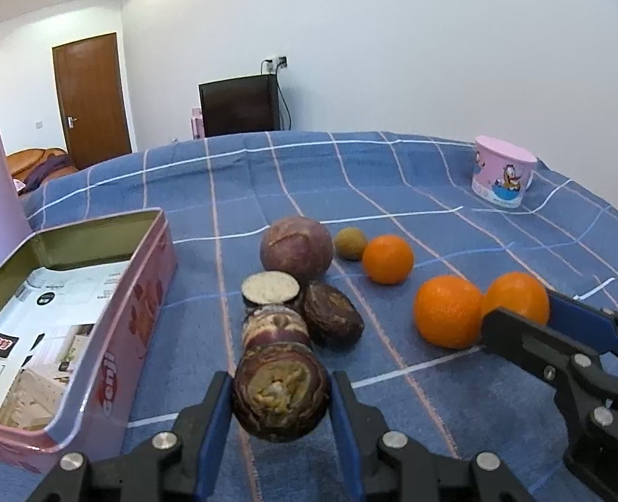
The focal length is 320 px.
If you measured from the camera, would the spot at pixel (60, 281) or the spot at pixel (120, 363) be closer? spot at pixel (120, 363)
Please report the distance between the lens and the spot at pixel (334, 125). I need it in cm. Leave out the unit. 148.0
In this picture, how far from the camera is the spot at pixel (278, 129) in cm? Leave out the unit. 160.0
